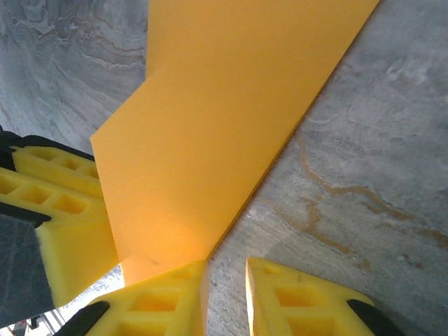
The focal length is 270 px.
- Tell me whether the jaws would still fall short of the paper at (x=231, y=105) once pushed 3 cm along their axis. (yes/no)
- No.
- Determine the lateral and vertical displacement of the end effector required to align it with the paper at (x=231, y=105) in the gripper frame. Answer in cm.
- Move the gripper 0.1 cm to the right and 5.4 cm up.
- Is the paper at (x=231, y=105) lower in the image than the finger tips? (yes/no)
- No.
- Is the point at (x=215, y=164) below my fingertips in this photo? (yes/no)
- No.
